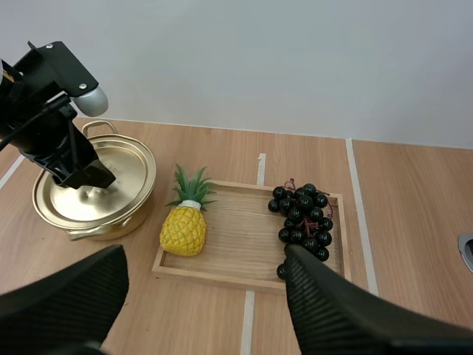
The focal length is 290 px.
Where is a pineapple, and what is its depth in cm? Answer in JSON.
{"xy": [182, 232], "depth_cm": 36.7}
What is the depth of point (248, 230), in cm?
43.1
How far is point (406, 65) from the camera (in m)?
0.429
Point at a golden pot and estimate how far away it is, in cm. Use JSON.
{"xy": [97, 214], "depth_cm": 37.7}
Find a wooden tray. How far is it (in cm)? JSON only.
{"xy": [240, 257], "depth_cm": 40.6}
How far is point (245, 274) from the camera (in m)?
0.391
